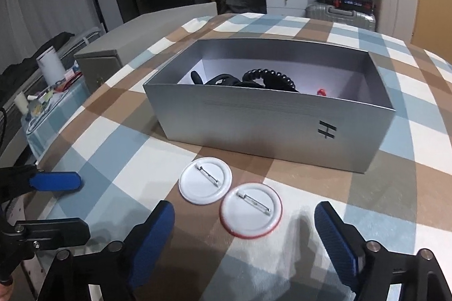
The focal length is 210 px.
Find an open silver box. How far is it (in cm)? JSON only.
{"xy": [274, 125], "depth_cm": 13.7}
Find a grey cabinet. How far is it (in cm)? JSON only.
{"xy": [98, 62], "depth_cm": 40.2}
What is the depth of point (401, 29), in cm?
96.0
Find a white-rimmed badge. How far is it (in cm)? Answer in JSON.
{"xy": [205, 180], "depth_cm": 15.4}
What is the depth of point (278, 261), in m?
0.111
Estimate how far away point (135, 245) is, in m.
0.068
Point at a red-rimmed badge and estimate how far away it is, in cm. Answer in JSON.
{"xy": [250, 209], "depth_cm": 13.4}
